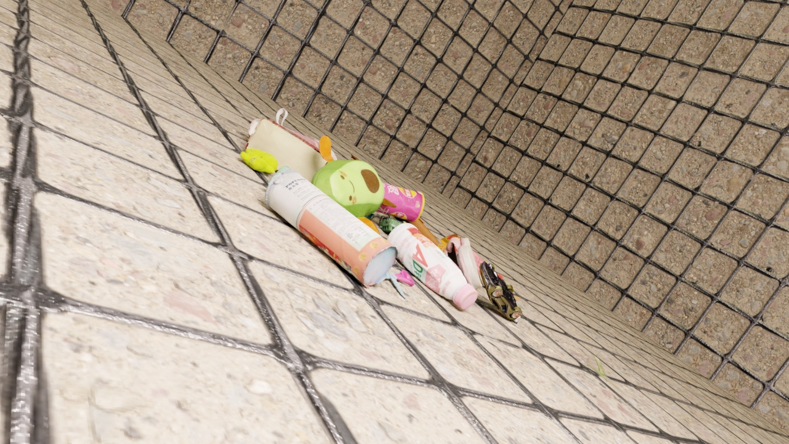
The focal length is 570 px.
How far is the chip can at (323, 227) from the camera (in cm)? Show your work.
Edge pixels: (271, 177), (388, 273)
Real size across the view ≈ 21.9 cm
Apparent size = √((388 − 271)² + (273 − 177)²) = 151 px
Depth = focal length × real size / apparent size = 570 × 21.9 / 151 = 82.7 cm
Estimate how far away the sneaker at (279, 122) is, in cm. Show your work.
Edge pixels: (248, 132), (337, 157)
Real size across the view ≈ 20.6 cm
Apparent size = √((337 − 248)² + (157 − 132)²) = 92 px
Depth = focal length × real size / apparent size = 570 × 20.6 / 92 = 127.6 cm
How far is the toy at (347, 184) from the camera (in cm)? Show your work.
Edge pixels: (319, 151), (393, 206)
Real size across the view ≈ 18.2 cm
Apparent size = √((393 − 319)² + (206 − 151)²) = 92 px
Depth = focal length × real size / apparent size = 570 × 18.2 / 92 = 112.8 cm
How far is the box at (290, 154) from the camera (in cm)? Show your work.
Edge pixels: (255, 126), (323, 166)
Real size across the view ≈ 16.3 cm
Apparent size = √((323 − 255)² + (166 − 126)²) = 79 px
Depth = focal length × real size / apparent size = 570 × 16.3 / 79 = 117.6 cm
